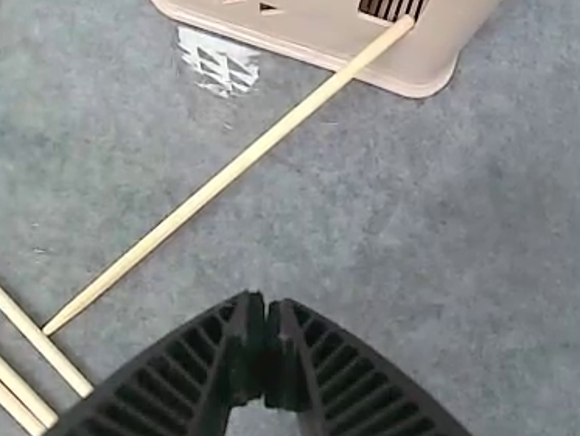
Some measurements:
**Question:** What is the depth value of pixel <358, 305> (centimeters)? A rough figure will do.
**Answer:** Somewhere near 30 centimeters.

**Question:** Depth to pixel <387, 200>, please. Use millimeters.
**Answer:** It's roughly 308 millimeters from the lens.

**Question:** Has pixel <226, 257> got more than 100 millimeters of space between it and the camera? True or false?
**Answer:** true

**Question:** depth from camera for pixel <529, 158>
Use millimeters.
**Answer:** The depth is 314 millimeters.

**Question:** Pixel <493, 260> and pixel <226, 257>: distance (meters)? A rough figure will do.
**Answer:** It's about 0.12 meters.

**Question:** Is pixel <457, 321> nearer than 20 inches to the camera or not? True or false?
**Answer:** true

